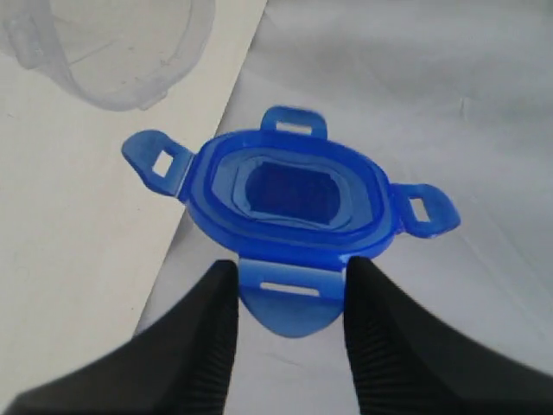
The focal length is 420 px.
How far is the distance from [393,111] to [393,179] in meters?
0.076

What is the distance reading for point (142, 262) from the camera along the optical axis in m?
0.541

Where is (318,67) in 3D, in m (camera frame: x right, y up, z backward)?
(0.051, 0.148, -0.510)

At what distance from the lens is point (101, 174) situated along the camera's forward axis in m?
0.411

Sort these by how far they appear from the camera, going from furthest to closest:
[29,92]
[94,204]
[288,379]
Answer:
1. [288,379]
2. [94,204]
3. [29,92]

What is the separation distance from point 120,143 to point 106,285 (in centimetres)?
18.0

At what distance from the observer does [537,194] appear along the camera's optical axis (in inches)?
16.81

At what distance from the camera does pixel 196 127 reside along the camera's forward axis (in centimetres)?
52.0

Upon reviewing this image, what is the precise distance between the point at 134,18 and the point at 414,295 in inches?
15.52

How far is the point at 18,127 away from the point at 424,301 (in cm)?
41.9

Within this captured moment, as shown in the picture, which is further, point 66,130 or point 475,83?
point 475,83

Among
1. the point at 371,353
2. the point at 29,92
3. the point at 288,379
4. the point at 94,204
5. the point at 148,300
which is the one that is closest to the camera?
the point at 371,353

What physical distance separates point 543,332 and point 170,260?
0.452 meters

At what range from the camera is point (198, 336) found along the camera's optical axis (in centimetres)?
8.1

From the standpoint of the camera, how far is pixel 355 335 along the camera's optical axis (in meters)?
0.076

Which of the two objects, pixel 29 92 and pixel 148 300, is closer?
pixel 29 92

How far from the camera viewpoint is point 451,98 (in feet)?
1.485

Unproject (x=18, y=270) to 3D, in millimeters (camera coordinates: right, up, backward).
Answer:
(-222, -68, -371)

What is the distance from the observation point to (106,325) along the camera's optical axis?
1.741 ft

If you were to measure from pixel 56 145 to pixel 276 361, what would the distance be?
0.344m

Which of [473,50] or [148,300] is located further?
[148,300]

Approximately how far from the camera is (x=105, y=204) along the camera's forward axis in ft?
1.426

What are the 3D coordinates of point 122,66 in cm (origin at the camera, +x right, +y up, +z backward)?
(-13.5, 11.0, -37.7)
